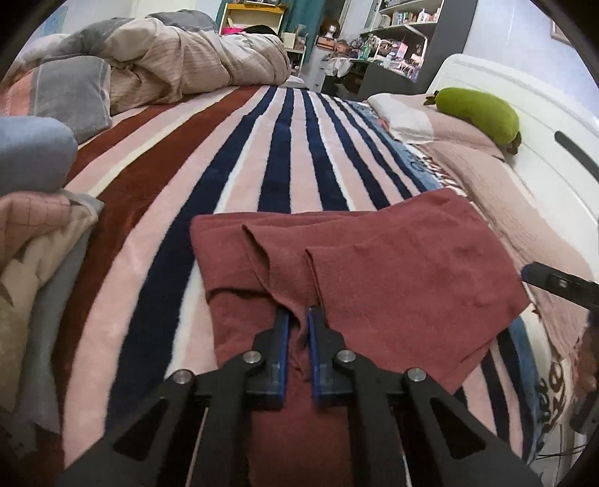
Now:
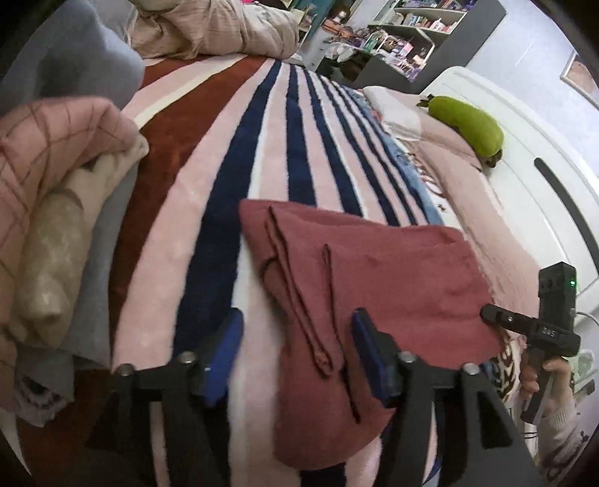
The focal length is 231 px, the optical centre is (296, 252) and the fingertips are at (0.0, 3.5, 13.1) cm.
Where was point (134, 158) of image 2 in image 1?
[74, 232]
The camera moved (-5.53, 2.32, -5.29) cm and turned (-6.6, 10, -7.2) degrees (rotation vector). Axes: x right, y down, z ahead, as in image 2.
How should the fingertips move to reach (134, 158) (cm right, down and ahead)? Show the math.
In image 1: (74, 232)
Lens distortion: too large to triangulate
Depth by eye ≈ 12.7 cm
Right of the camera ≈ -11.9 cm
Down from the camera ≈ -6.9 cm
Offset = (right, down, depth) - fingertips = (-11.9, -6.9, 12.7) - (0.0, 3.5, 13.1) = (-11.9, -10.4, -0.4) cm
Between the fingers? no
